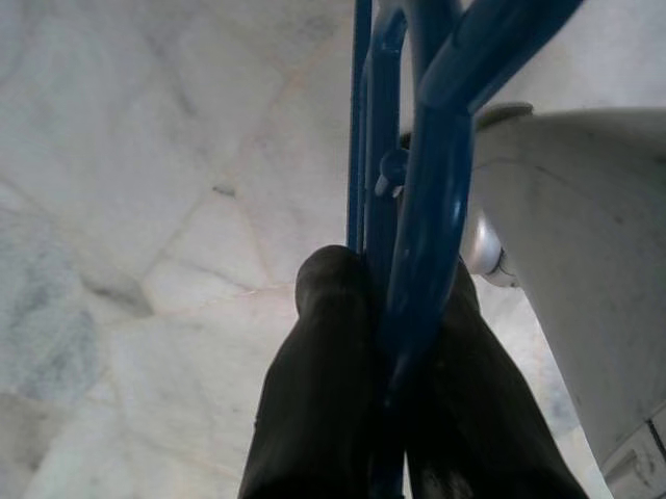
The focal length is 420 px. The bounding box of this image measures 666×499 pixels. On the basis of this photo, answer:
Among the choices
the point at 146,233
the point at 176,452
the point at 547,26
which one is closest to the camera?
the point at 547,26

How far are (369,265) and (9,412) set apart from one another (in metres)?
0.99

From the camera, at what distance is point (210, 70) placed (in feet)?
1.92

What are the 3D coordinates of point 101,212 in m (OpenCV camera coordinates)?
(-0.371, -0.063, 0.656)

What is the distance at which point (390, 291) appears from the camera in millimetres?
63

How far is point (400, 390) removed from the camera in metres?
0.06

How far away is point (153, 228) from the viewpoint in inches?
25.85

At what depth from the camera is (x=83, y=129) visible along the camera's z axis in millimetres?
623

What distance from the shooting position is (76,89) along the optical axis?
60.8cm

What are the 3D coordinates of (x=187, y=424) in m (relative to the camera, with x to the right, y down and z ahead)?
(-0.276, 0.321, 0.775)

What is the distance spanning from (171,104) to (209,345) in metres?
0.39

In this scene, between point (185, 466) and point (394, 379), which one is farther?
point (185, 466)

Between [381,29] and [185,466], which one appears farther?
[185,466]

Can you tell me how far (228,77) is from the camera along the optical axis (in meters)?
0.59

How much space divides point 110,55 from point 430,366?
69.6 centimetres

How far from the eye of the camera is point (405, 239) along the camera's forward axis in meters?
0.06

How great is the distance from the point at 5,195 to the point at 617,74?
91.8cm

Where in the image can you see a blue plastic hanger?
[420, 199]
